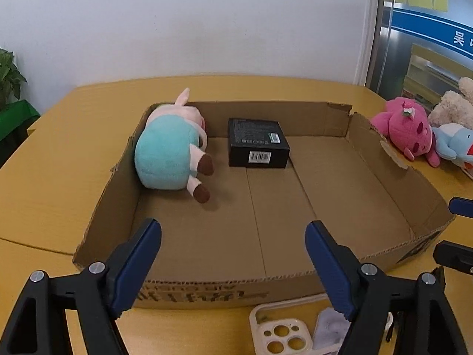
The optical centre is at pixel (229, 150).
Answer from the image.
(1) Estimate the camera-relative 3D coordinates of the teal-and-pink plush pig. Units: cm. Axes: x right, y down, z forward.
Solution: (-7.5, -0.5, 27.8)
